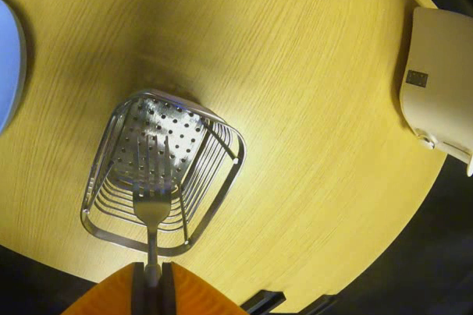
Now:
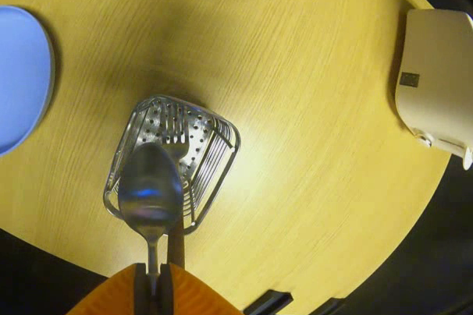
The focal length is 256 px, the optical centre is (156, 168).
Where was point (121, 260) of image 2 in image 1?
[107, 262]
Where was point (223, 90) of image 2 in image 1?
[218, 82]
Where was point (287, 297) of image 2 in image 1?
[279, 296]
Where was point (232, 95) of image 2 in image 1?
[229, 88]
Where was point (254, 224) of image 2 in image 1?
[248, 227]
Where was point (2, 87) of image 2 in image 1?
out of view
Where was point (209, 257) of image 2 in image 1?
[202, 258]
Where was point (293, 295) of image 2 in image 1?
[286, 295]
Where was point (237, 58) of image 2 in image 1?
[235, 47]
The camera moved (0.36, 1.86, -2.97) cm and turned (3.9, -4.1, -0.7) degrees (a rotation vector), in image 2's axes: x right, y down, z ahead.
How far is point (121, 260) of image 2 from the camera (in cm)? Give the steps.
Same point in image 1: (107, 262)
Lens distortion: too large to triangulate
Depth ≈ 31.9 cm
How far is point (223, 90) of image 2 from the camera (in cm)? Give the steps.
Same point in image 1: (218, 82)
Lens distortion: too large to triangulate
Depth ≈ 24.6 cm
